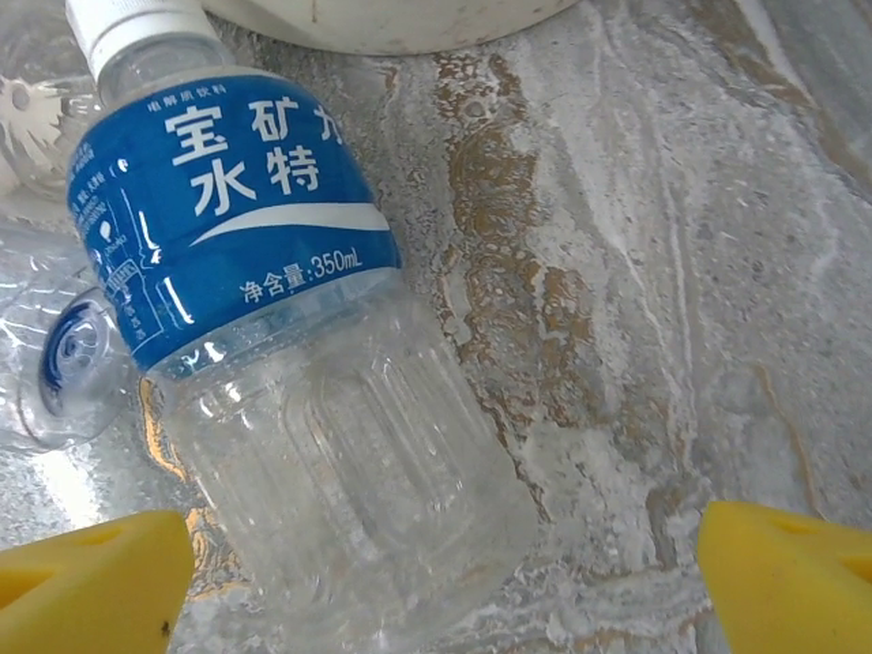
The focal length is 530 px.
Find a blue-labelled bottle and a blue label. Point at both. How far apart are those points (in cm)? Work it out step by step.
Blue-labelled bottle: at (334, 436), depth ≈ 10.7 cm
Blue label: at (220, 198), depth ≈ 9.9 cm
Difference in the image plane ≈ 5.0 cm
Depth difference = 10.7 - 9.9 = 0.8 cm
Distance = sqrt(difference in the image plane^2 + depth difference^2) = sqrt(5.0^2 + 0.8^2) = 5.1 cm
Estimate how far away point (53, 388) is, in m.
0.120
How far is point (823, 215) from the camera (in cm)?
16.6
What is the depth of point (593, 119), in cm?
16.5
